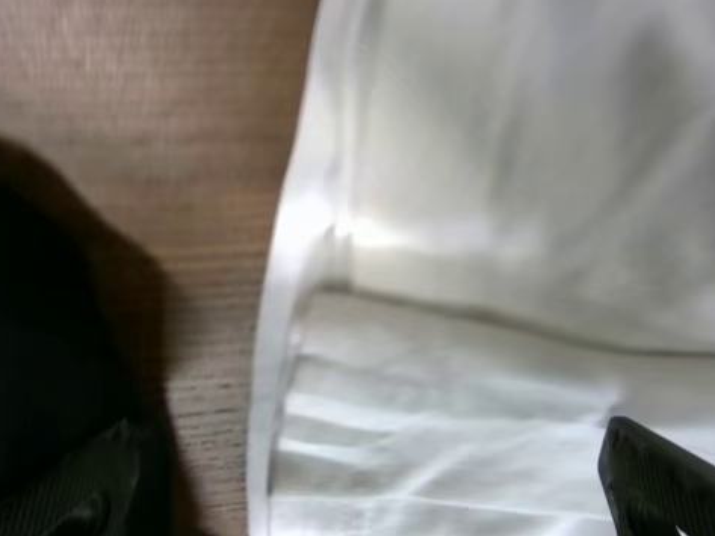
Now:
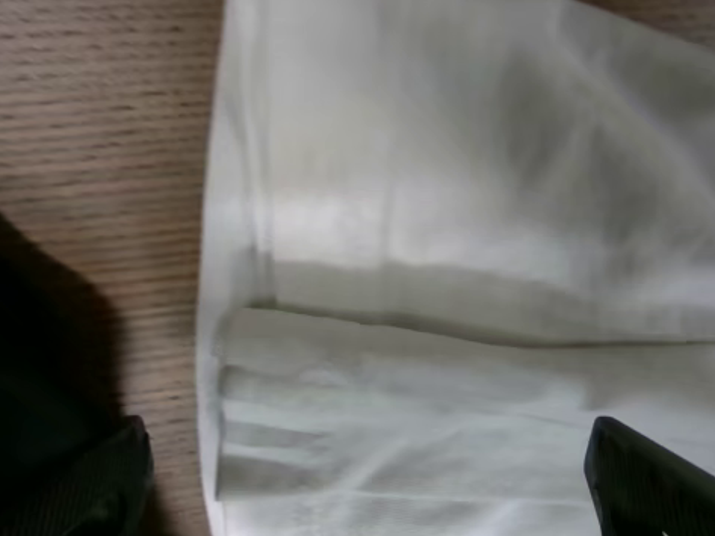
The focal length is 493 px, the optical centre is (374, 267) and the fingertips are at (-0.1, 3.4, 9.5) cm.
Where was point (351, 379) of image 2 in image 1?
[427, 376]
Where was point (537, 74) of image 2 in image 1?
[662, 56]
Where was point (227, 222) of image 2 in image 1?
[309, 198]
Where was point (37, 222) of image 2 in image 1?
[99, 184]
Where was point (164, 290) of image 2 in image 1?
[226, 269]
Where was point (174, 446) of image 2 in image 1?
[219, 437]
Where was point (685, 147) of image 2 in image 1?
out of view
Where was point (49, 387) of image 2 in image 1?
[101, 366]
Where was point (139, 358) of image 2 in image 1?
[193, 341]
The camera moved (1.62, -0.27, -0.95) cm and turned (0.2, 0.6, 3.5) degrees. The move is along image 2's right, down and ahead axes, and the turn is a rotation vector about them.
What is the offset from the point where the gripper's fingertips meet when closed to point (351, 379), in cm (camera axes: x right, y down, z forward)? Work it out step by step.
Same point in image 1: (427, 376)
Lens distortion: small
Corrected for the turn = (427, 376) rotated by (-0.2, -0.6, -3.5) degrees = (428, 374)
Disparity in x = 428 − 351 = 77 px
Pixels from centre = 428 − 374 = 54 px
Depth = (focal length × move right − pixels from centre × move ahead) / disparity = (493 × 1.62 − 54 × (-0.95)) / 77 = (798.66 − (-51.3)) / 77 = 849.96 / 77 = 11.0 cm
Right of the camera = (x − centre x) × depth / focal length = (351 − 374) × 11.0 / 493 = -0.5 cm
Down from the camera = (y − centre y) × depth / focal length = (379 − 267) × 11.0 / 493 = 2.5 cm
Offset = (right, down, depth) − fingertips = (-0.5, 2.5, 11.0) − (-0.1, 3.4, 9.5) = (-0.4, -0.9, 1.5) cm
Between the fingers? no
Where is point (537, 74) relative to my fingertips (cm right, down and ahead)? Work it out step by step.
Same point in image 1: (662, 56)
Lens distortion: small
Corrected for the turn = (662, 56) rotated by (-0.2, -0.6, -3.5) degrees = (641, 42)
Disparity in x = 641 − 537 = 104 px
Pixels from centre = 641 − 374 = 267 px
Depth = (focal length × move right − pixels from centre × move ahead) / disparity = (493 × 1.62 − 267 × (-0.95)) / 104 = (798.66 − (-253.65)) / 104 = 1052.31 / 104 = 10.1 cm
Right of the camera = (x − centre x) × depth / focal length = (537 − 374) × 10.1 / 493 = 3.3 cm
Down from the camera = (y − centre y) × depth / focal length = (74 − 267) × 10.1 / 493 = -4.0 cm
Offset = (right, down, depth) − fingertips = (3.3, -4.0, 10.1) − (-0.1, 3.4, 9.5) = (3.4, -7.4, 0.6) cm
Between the fingers? no
